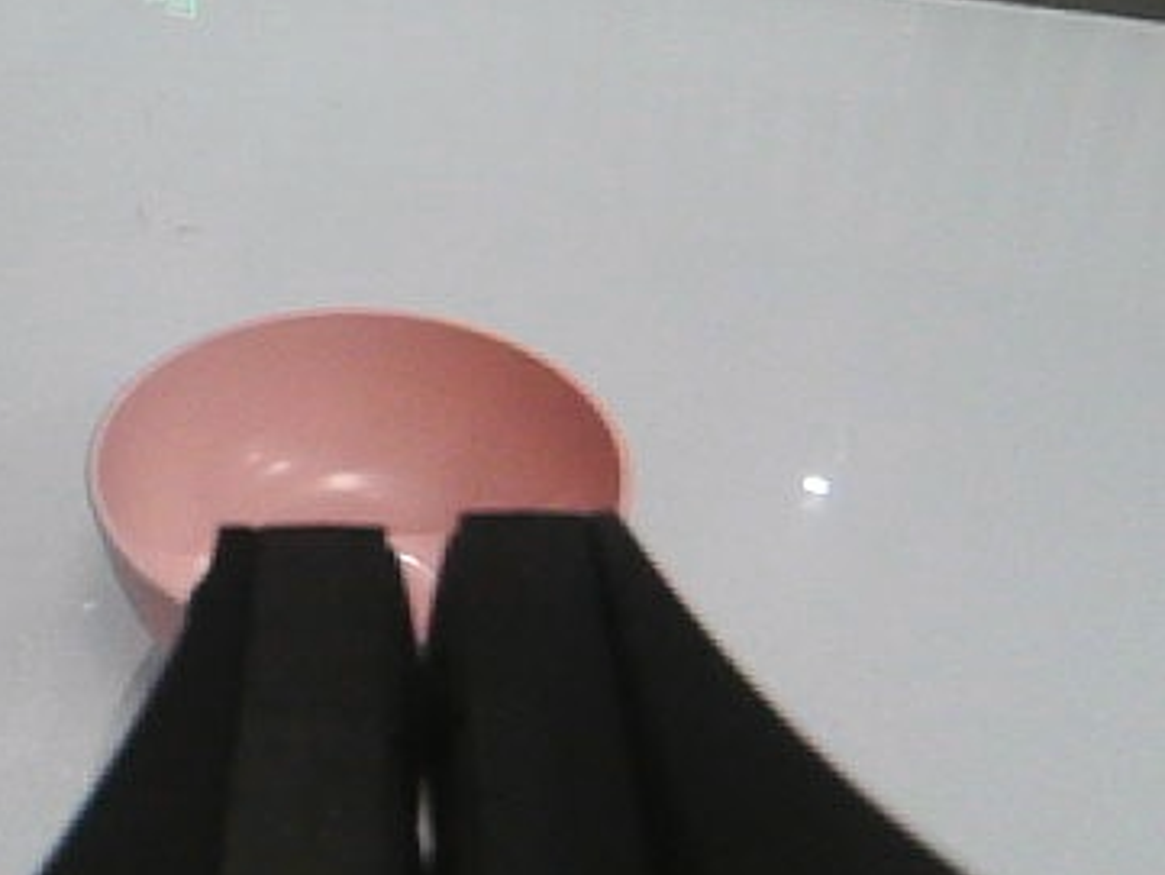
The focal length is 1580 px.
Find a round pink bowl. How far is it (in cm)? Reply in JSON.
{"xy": [398, 421], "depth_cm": 45.2}
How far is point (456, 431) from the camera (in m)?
0.444
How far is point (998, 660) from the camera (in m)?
0.417
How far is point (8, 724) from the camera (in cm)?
38.7
